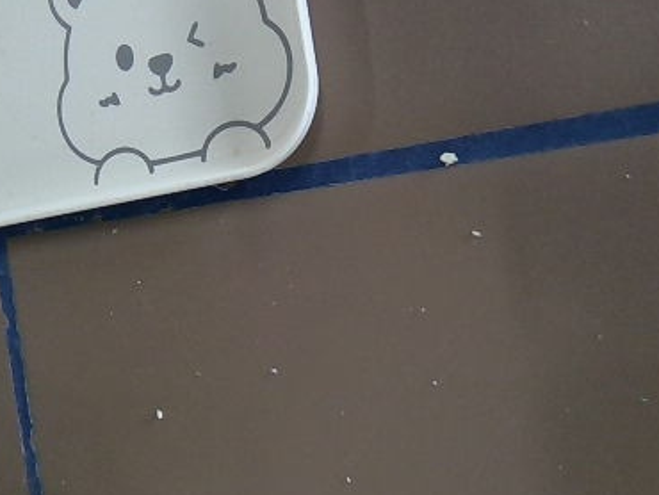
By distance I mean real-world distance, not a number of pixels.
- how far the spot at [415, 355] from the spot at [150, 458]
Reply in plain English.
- I get 13.6 cm.
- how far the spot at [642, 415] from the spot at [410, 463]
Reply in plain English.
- I get 8.5 cm.
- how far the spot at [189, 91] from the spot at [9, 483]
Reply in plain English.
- I get 21.7 cm.
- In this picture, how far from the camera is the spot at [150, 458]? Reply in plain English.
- It's roughly 36.2 cm from the lens.
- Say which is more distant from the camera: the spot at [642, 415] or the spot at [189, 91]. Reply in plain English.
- The more distant is the spot at [189, 91].
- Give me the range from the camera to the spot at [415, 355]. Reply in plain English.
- I'd say 30.8 cm.
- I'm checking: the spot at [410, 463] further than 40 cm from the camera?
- No.
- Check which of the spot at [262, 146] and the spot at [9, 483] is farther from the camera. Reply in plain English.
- Probably the spot at [9, 483].
